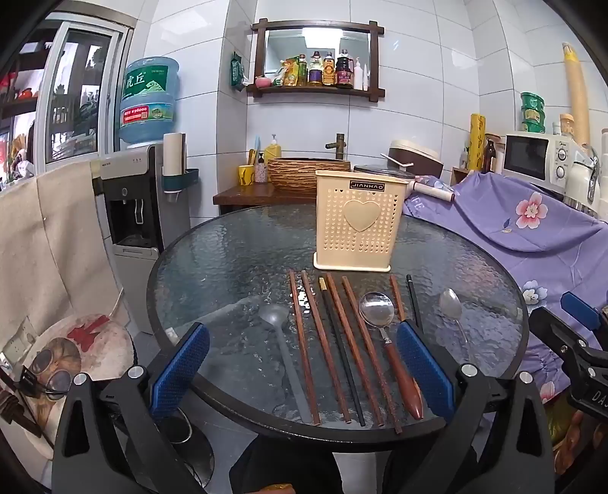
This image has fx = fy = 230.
From the camera, how far is the spot at pixel [292, 316]? In cm, please. Roughly is fine.
Around 28cm.
From the camera, how far is the spot at pixel [266, 98]? In cm, please. Roughly is fine.
Around 112cm.
From the camera, how far is the spot at pixel [142, 324]? In cm, please. Roughly is fine.
Around 101cm.
From the camera, how far is the spot at pixel [266, 399]? In cm, please. Roughly is fine.
Around 17cm.
From the camera, how far is the spot at pixel [493, 339]? In cm, please. Roughly is fine.
Around 22cm.
From the camera, how far is the spot at pixel [262, 213]? In cm, please. Roughly is fine.
Around 68cm.
Where along the depth axis is the spot at pixel [284, 94], counting from the camera? In cm, please. Roughly is fine.
Approximately 110cm.
